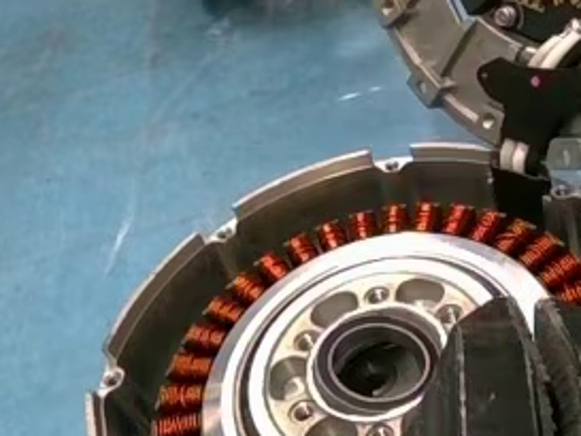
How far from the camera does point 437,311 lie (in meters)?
0.14

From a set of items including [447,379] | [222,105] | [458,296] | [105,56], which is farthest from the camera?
[105,56]

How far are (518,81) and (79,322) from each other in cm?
11.5

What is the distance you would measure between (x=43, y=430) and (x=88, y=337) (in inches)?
0.95

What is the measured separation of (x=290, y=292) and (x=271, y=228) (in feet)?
0.06

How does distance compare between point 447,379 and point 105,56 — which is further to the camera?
point 105,56

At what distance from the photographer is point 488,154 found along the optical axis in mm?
153

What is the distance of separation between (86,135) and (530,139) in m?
0.15

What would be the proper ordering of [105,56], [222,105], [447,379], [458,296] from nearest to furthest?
[447,379]
[458,296]
[222,105]
[105,56]

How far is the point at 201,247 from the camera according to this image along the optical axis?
0.16 metres

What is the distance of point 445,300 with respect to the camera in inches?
5.42

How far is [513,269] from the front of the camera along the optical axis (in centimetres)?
13.7

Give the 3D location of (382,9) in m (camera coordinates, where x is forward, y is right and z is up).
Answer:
(0.165, 0.018, 0.041)

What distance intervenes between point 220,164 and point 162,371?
0.294 ft

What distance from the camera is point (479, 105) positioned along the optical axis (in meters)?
0.15

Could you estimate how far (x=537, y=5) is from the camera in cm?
14.3

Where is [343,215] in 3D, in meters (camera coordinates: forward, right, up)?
(0.164, 0.011, 0.000)

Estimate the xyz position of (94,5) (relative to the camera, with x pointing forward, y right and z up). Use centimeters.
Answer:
(31.9, -6.9, 7.6)

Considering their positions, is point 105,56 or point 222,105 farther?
point 105,56

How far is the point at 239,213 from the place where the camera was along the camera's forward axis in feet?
0.53

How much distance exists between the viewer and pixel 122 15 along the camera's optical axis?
30.8 centimetres

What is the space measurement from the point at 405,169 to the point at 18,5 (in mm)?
226
